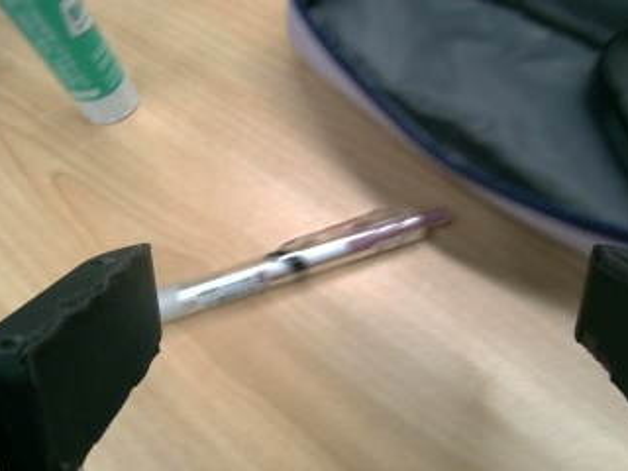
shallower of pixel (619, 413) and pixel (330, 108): pixel (619, 413)
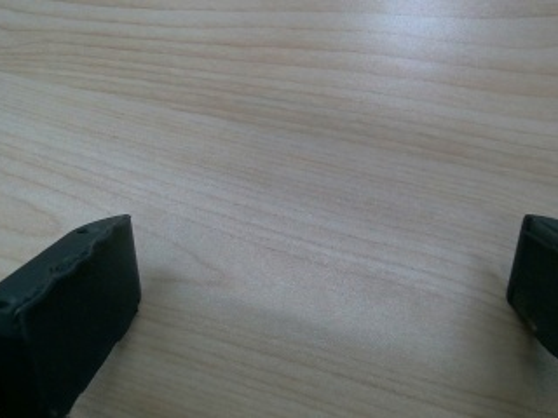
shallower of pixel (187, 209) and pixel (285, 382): pixel (285, 382)
